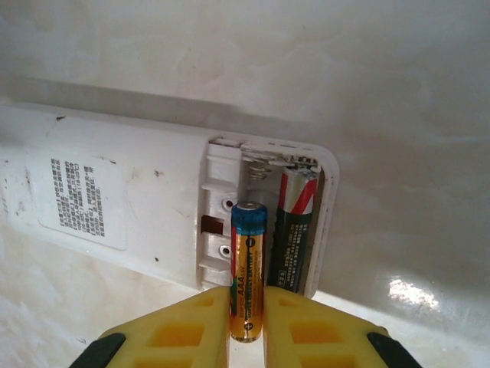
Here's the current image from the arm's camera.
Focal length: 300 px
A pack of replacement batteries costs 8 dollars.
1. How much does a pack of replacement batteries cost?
A pack of replacement batteries costs 8 dollars.
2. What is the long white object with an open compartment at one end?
A remote control
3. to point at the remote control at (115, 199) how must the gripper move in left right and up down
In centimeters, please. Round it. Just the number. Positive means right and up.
[-4, 3]
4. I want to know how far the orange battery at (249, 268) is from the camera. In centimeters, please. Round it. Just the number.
8
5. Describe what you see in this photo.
A white remote control lies face down on a pale, glossy surface with its battery compartment open. A dark battery with a red and silver end sits in the compartment, while yellow gripper fingers hold a gold and blue battery beside it. A label with dark printed text is on the back of the remote.
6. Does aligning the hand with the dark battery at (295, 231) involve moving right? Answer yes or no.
yes
